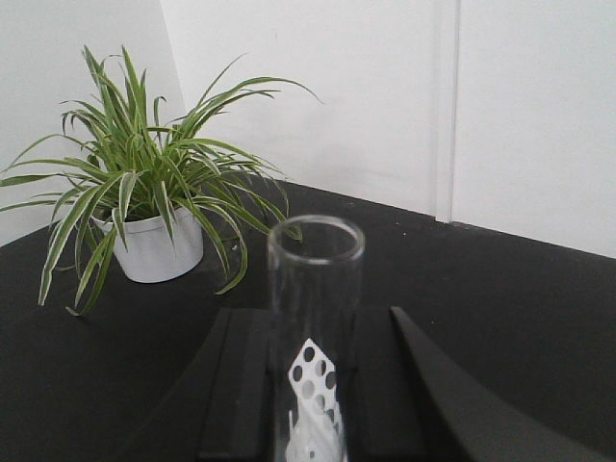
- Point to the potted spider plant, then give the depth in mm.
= column 155, row 245, 764 millimeters
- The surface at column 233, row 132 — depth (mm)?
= 1151
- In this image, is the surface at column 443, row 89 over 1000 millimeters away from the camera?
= no
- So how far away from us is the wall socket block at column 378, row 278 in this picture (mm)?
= can't see any wall socket block
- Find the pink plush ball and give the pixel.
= not found
